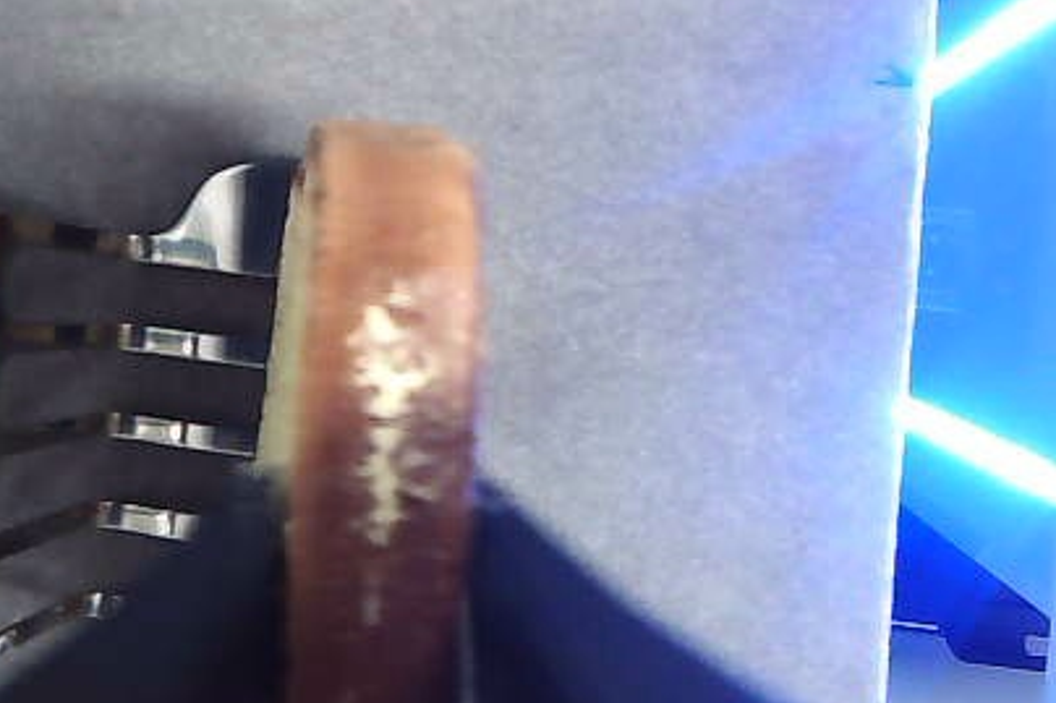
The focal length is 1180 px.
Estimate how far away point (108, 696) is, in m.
0.071
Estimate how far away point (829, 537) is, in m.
0.246
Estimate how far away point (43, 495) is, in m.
0.255
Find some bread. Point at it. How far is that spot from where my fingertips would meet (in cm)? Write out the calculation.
Where the fingertips would meet: at (366, 507), depth ≈ 13.3 cm
Bread: at (367, 422), depth ≈ 9.1 cm
Ahead = object depth − fingertip depth = 9.1 − 13.3 = -4.2 cm
Right of the fingertips ≈ 0.0 cm
Down from the fingertips ≈ -1.5 cm
Distance = √(ahead² + right² + down²) = √((-4.2)² + 0.0² + (-1.5)²) = 4.5 cm
